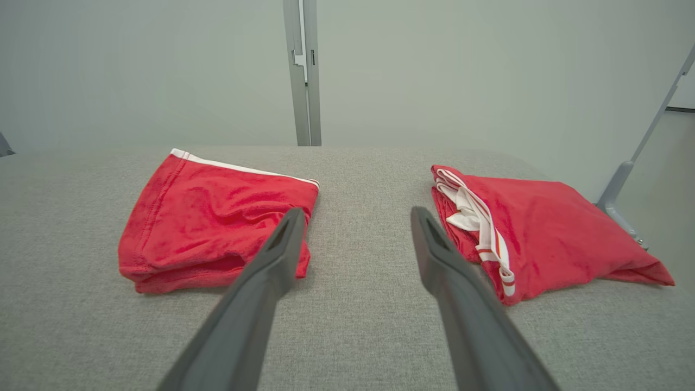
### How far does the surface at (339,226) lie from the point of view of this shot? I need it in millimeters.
282

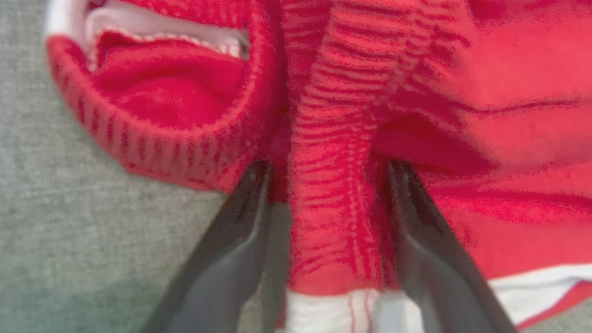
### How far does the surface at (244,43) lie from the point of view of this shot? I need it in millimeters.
95

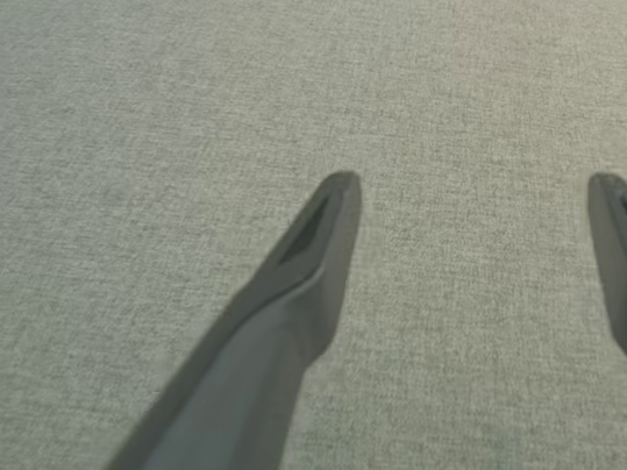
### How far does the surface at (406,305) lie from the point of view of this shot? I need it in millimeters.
169

